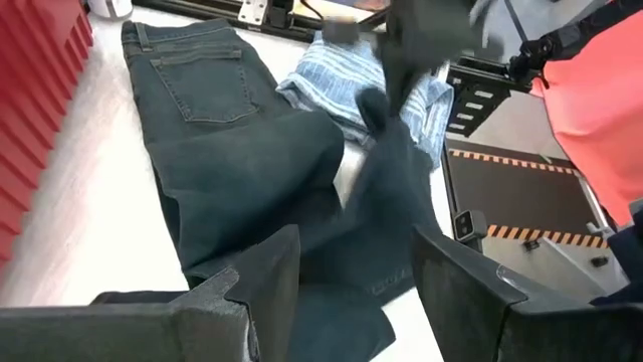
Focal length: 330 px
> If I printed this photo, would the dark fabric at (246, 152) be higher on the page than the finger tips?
yes
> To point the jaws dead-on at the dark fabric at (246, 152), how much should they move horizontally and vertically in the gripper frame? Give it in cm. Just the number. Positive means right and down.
[-12.0, 5.7]
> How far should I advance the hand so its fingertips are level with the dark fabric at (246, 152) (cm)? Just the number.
34.4
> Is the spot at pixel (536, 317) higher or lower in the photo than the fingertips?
lower
